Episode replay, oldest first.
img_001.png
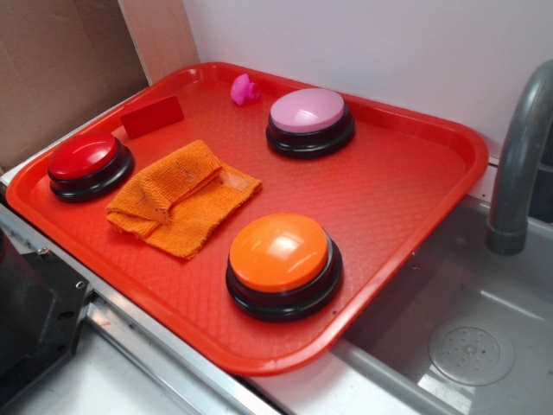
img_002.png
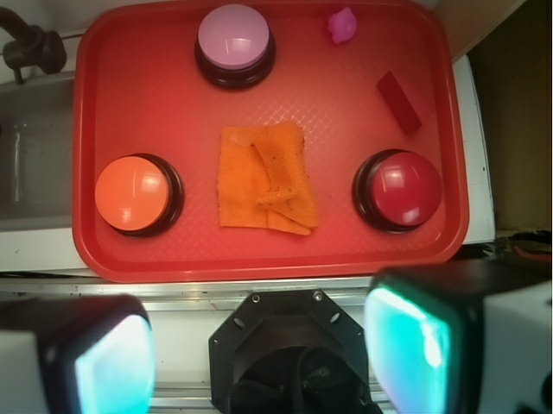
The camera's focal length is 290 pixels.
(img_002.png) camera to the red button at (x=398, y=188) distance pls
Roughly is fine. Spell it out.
twenty-seven centimetres
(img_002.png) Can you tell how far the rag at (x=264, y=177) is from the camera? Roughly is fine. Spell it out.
twenty-nine centimetres
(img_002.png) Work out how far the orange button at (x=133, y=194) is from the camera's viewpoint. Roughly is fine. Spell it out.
twenty-six centimetres
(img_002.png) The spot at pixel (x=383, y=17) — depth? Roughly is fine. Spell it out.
thirty-one centimetres
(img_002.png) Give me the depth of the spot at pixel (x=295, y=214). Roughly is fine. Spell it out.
twenty-seven centimetres
